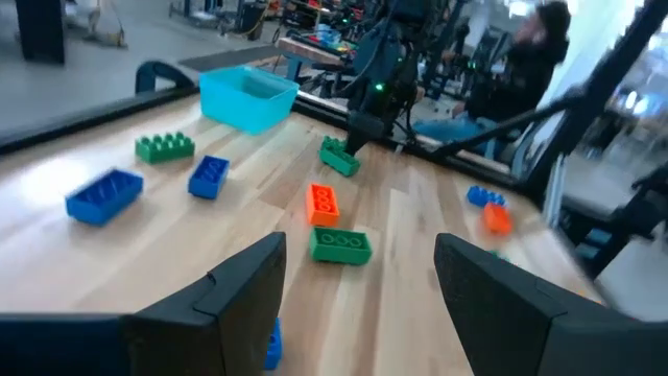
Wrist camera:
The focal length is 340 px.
What is the distance that the fingertips are from the green block at (339,245)?
255 millimeters away.

How much farther forward along the approach axis is the orange block at (324,213) than the fingertips?
It's 272 millimeters.

Estimate how far the blue block at (108,194) sits to the left or right of the gripper tips.
Looks like 225 millimeters to the left.

How far away along the pointing direction is the blue block at (108,194) from the gripper fingertips?
About 197 millimeters, forward only.

Left/right offset of the orange block at (324,213) with respect to the end effector?
That's 26 millimeters to the left.

